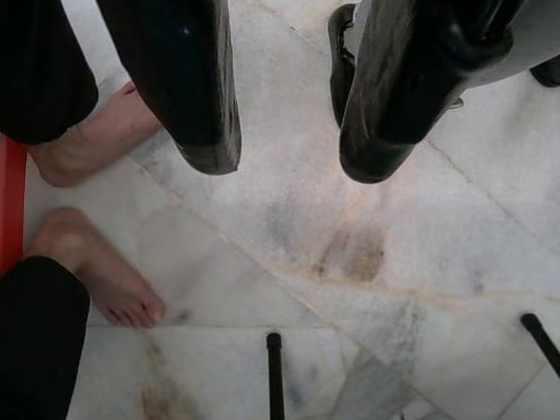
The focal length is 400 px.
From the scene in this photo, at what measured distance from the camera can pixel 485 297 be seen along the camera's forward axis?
0.647 m

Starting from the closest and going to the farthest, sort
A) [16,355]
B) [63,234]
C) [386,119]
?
[386,119], [16,355], [63,234]

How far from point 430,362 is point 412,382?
45mm

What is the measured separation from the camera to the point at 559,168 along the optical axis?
24.84 inches

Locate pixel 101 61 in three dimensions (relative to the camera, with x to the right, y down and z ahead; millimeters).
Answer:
(-277, -230, 620)

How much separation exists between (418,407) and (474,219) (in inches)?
12.82

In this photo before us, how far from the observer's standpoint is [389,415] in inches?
26.08

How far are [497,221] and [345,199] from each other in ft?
0.808

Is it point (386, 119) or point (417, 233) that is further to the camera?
point (417, 233)

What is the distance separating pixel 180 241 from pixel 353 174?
0.573m

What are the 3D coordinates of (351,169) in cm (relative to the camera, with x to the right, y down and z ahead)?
(1.7, -1.0, 9.6)

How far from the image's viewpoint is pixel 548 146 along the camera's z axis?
628 mm

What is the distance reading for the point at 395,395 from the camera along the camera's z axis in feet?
2.164

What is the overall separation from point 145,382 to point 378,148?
69.6 cm

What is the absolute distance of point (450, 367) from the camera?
65.7 centimetres

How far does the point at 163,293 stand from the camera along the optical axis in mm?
647

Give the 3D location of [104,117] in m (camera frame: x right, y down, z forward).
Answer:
(-0.254, -0.135, 0.581)

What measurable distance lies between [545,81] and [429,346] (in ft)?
1.504

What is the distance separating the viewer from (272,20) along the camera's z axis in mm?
615

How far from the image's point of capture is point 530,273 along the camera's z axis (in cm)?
64.4

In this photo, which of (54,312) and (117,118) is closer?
(54,312)

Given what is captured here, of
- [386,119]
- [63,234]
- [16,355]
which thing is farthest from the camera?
[63,234]
